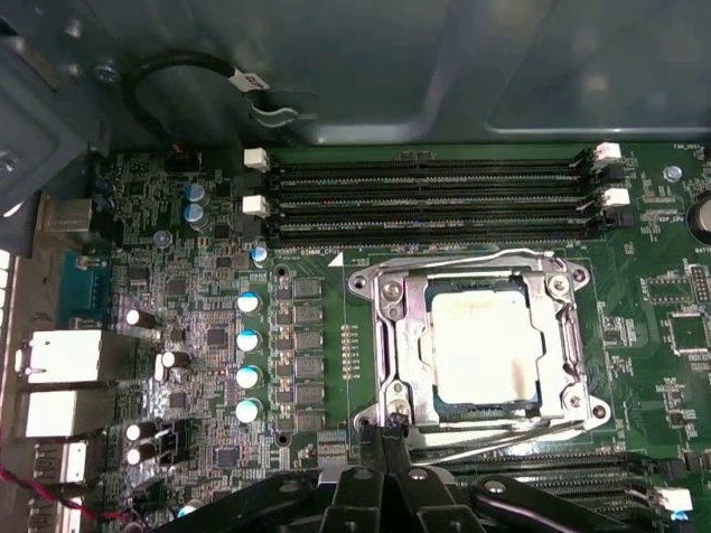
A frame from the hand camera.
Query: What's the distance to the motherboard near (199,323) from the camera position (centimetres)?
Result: 18.0
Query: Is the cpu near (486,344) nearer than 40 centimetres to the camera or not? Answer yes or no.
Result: Yes.
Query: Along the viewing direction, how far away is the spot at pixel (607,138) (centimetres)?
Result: 20.5
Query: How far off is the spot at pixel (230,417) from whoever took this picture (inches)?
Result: 6.8
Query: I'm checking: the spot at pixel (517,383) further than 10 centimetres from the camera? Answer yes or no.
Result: Yes.
